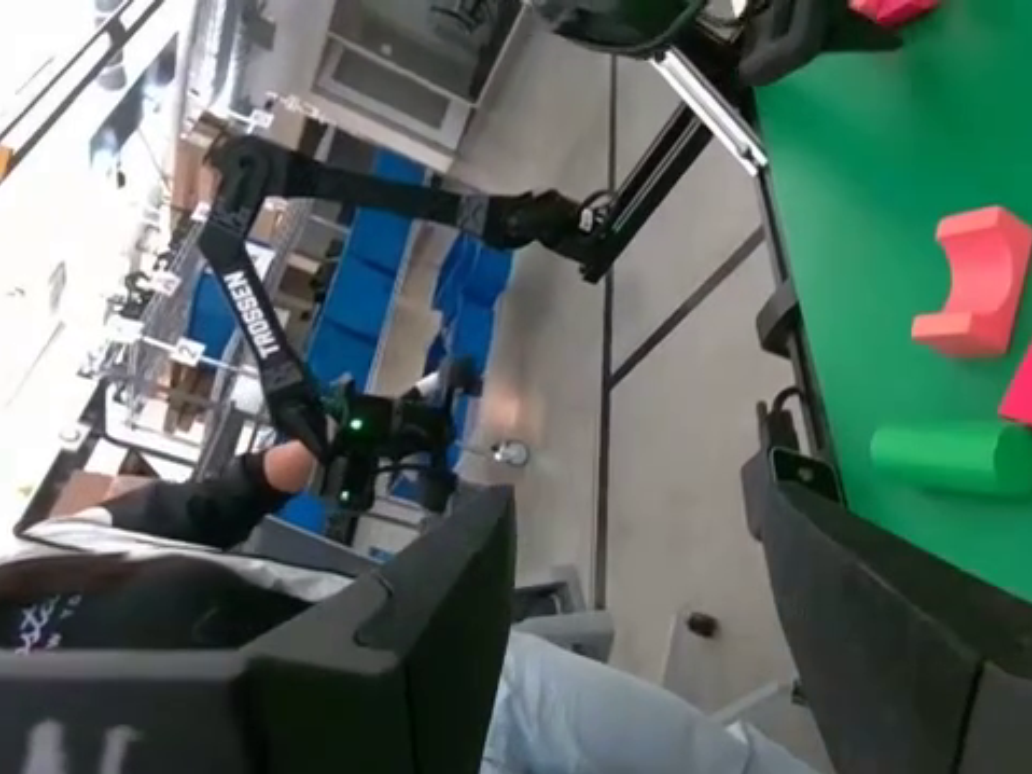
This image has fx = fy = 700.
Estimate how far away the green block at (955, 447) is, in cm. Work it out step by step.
Physical size: about 2.7 cm
Endpoints: (955, 423), (955, 490)
Apparent size = 490 - 423 = 67 px
Depth = focal length * physical size / apparent size = 700 * 2.7 / 67 = 28.2 cm
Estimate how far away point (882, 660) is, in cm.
7.3
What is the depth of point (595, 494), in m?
2.37
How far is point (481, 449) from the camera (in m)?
3.12
